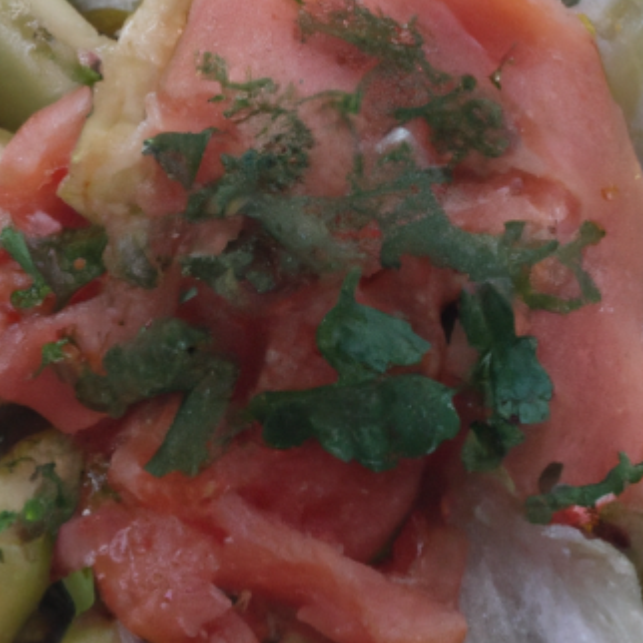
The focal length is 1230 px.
In this image, the depth of the diced tomato piece seen at (342,598) is roughly 19 cm.
The distance of the diced tomato piece seen at (342,598) from the herb garnish seen at (362,392) is about 3 cm.
The herb garnish seen at (362,392) lies at roughly 18 cm from the camera.
